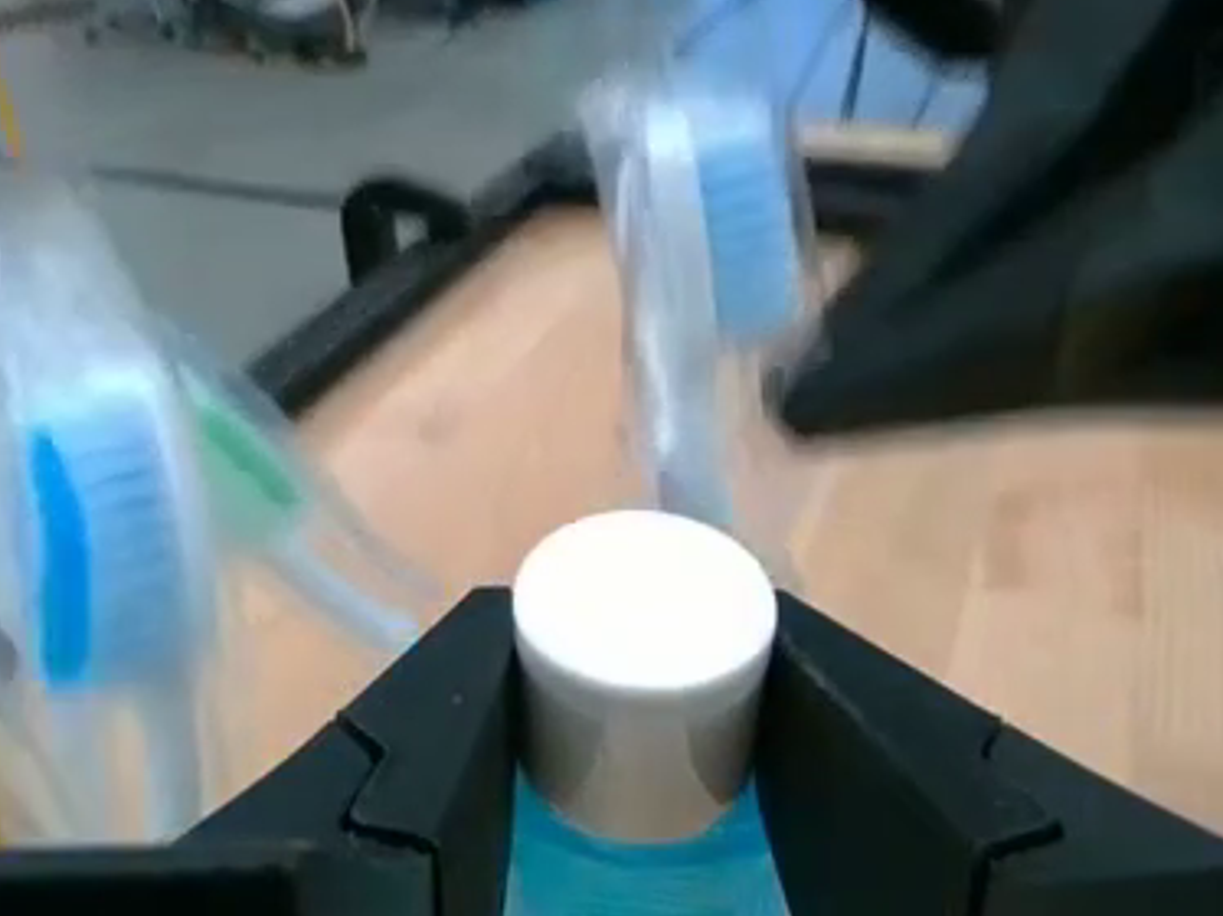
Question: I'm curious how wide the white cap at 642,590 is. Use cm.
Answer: 1.9

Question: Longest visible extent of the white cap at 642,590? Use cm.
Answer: 2.8

